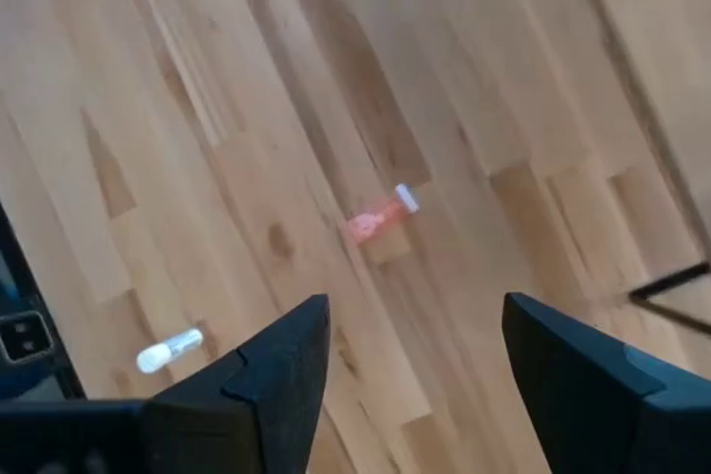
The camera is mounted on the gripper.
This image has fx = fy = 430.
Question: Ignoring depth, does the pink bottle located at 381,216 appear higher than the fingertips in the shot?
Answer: Yes.

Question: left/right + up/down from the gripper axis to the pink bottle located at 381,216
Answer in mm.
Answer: 12mm left, 63mm down.

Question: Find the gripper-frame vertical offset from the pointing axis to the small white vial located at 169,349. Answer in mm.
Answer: 157mm down.

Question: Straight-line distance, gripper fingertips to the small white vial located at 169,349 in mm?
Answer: Approximately 319mm.

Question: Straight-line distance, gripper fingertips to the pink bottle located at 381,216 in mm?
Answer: Approximately 283mm.

